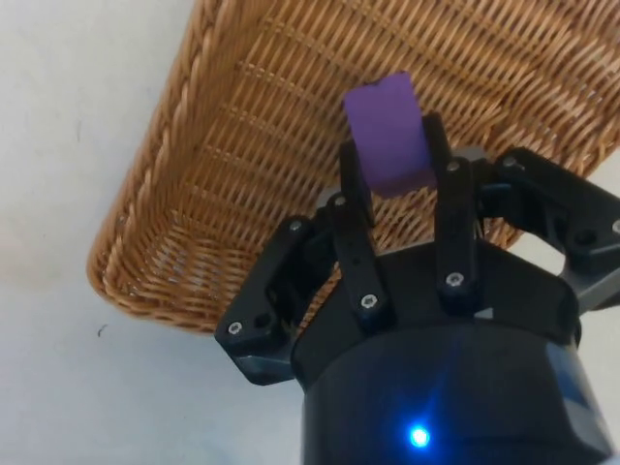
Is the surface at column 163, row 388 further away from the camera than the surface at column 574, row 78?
Yes.
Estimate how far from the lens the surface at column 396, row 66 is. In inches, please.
About 11.8 inches.
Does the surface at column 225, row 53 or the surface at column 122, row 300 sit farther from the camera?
The surface at column 122, row 300.
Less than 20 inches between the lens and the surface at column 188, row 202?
Yes.
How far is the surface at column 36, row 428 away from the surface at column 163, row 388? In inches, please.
About 5.4 inches.
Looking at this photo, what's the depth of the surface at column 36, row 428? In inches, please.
About 21.1 inches.
